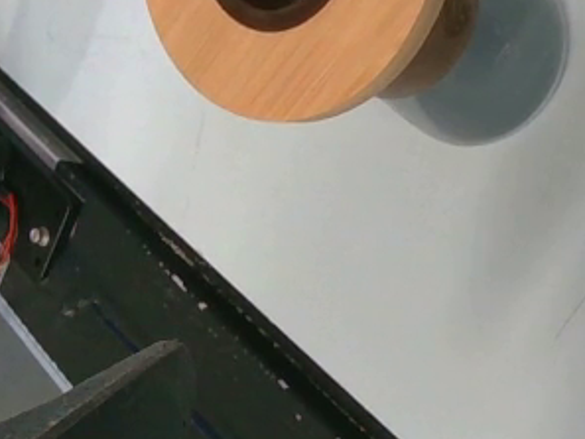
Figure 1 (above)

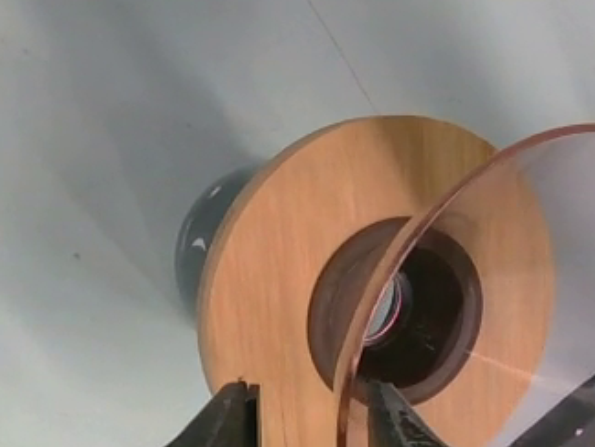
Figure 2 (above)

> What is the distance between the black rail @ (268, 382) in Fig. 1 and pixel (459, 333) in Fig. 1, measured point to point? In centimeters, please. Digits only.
12.6
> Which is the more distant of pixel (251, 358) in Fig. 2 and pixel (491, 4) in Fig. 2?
pixel (491, 4) in Fig. 2
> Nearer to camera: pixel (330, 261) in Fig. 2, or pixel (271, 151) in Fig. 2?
pixel (330, 261) in Fig. 2
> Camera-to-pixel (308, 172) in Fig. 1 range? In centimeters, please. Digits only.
43.5
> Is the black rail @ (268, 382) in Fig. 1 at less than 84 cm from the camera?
yep
